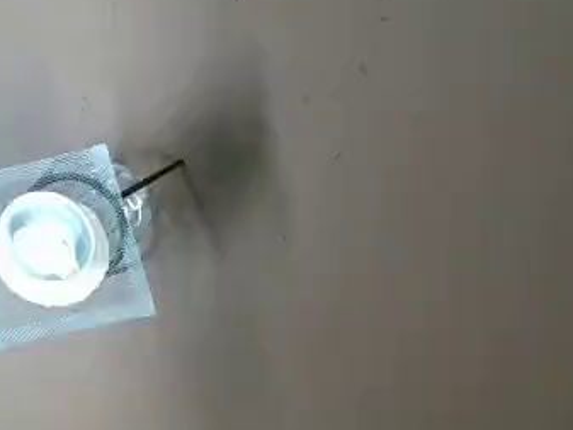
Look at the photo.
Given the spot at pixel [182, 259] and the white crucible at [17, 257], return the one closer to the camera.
the white crucible at [17, 257]
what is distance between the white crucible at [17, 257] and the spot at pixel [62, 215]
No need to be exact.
4 cm
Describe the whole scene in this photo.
A round white dish sits on a sheet of mesh at the left side, with a dark rod and something clear like glass showing from underneath. The rest of the view is a mostly bare brownish-grey surface with a few small specks and a soft shadow.
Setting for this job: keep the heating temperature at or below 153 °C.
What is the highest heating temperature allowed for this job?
153 °C
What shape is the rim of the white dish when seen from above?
Round
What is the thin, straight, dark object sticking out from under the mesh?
A dark rod, possibly a stand leg
